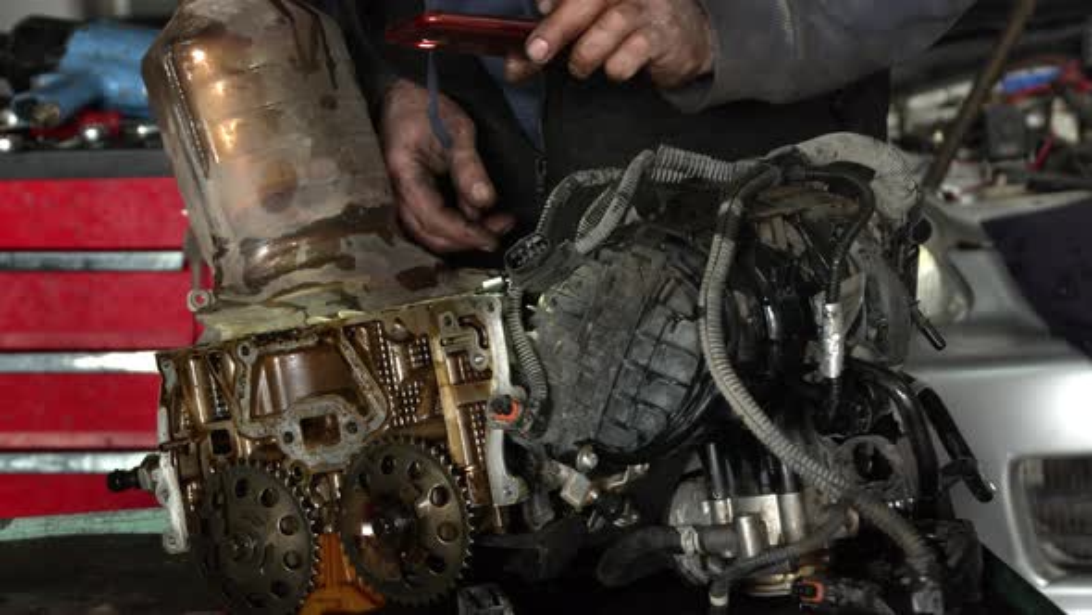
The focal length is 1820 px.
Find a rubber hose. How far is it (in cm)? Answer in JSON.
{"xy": [756, 410], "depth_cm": 117.6}
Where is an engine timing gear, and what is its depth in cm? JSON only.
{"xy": [406, 521], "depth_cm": 127.9}
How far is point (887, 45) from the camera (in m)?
1.40
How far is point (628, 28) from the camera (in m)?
1.30
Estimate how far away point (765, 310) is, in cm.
123.8
